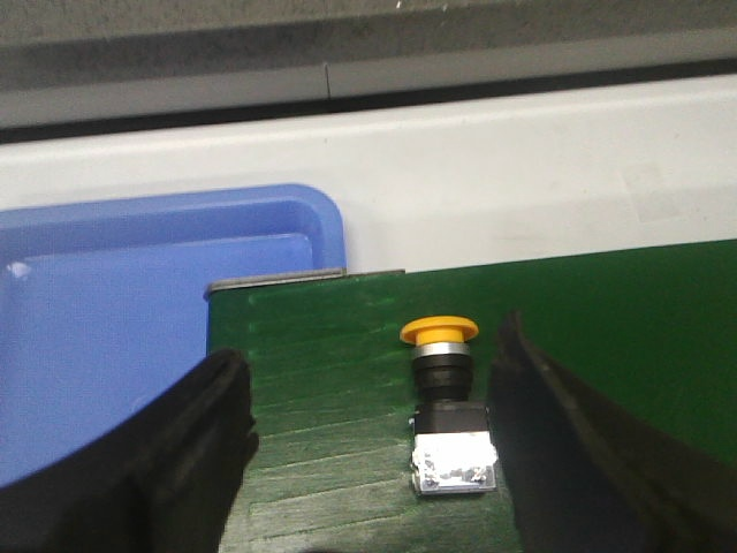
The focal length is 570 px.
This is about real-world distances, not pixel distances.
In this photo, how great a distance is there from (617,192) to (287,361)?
26.4cm

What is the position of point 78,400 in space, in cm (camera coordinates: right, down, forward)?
(-17.6, 8.9, 34.8)

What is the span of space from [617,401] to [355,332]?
0.131 m

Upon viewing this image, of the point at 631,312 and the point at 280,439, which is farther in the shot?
the point at 631,312

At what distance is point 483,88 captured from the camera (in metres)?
0.434

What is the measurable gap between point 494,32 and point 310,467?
294 millimetres

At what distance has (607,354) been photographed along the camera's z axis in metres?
0.284

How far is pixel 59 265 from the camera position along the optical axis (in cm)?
38.7

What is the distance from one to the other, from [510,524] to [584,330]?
102mm

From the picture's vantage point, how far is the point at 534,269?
1.003 ft

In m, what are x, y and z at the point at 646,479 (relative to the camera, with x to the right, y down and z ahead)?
(0.031, 0.025, 0.064)

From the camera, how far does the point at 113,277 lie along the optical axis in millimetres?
383

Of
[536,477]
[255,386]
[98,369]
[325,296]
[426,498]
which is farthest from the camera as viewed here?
[98,369]

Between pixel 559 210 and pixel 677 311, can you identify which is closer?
pixel 677 311

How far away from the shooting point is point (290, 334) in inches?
11.50

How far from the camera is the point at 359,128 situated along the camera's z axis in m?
0.433

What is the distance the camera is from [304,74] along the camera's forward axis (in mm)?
401

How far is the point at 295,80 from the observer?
1.333 ft

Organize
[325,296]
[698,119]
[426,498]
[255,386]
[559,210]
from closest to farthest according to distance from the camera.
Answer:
[426,498], [255,386], [325,296], [559,210], [698,119]

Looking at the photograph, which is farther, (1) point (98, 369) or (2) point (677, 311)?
(1) point (98, 369)

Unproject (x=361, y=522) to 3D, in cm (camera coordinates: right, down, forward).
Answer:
(-0.4, 11.5, 24.5)

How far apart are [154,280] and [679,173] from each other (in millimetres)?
374

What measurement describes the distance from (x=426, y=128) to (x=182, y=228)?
7.59 inches
